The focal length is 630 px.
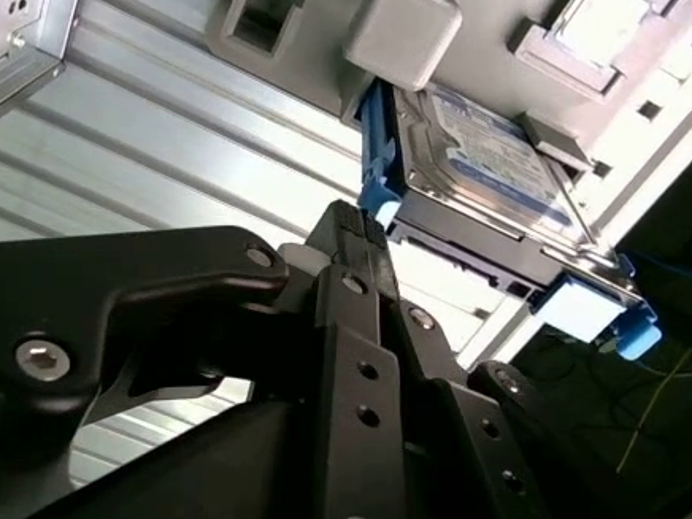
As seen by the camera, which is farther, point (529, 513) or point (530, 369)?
point (530, 369)

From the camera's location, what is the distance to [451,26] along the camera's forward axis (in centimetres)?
19.4

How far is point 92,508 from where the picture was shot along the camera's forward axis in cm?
6.1

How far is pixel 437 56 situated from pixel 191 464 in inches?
6.32

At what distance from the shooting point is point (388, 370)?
9.9 centimetres

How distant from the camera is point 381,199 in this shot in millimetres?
206

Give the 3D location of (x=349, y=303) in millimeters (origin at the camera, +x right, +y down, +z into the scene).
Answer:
(1, 8, 118)

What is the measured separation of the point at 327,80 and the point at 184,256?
0.26 metres

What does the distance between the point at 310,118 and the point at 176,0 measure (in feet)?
0.30

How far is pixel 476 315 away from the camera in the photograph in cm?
42.9

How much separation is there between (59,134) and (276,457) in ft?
1.11

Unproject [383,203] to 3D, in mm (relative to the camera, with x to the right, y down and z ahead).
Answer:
(12, -18, 203)

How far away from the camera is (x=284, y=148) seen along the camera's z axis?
0.37 m

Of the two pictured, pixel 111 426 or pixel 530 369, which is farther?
pixel 530 369

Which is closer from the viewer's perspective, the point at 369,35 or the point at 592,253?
the point at 369,35

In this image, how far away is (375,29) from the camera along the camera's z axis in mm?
193

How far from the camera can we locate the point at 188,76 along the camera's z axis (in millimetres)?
346

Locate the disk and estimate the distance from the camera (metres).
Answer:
(488, 154), 0.275 metres
